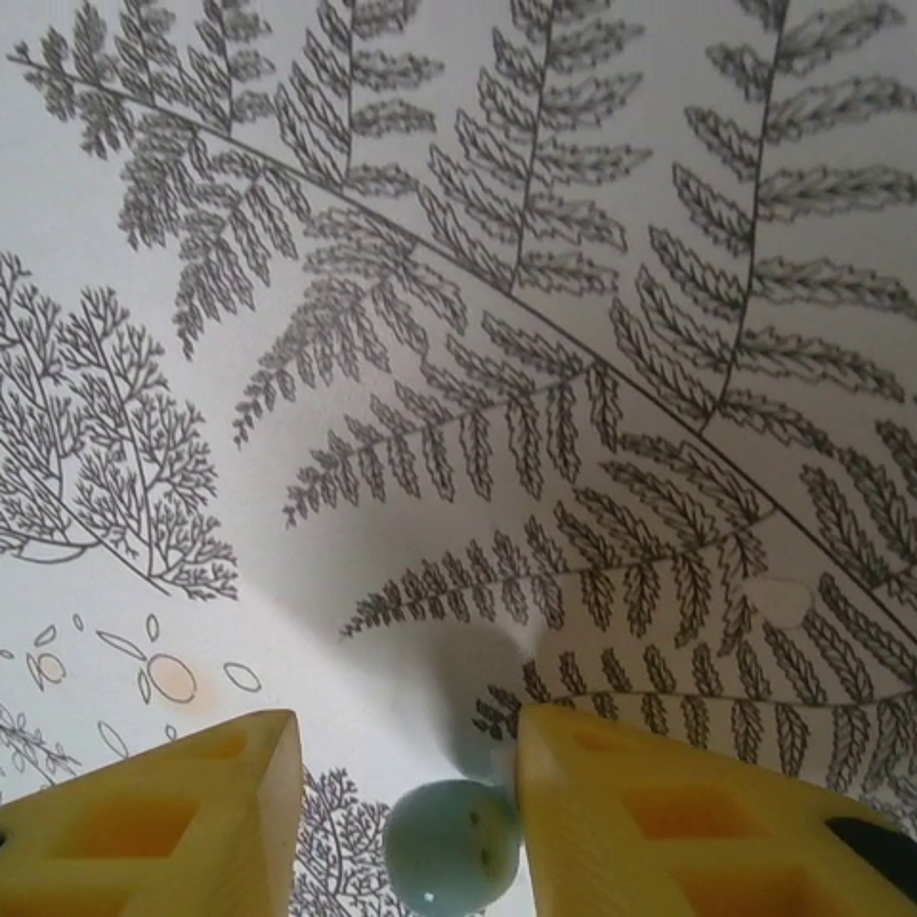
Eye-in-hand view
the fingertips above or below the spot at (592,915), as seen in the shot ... above
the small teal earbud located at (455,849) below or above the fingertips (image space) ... below
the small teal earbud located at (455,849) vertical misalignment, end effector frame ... down: 10 mm
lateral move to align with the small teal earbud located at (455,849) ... right: 5 mm
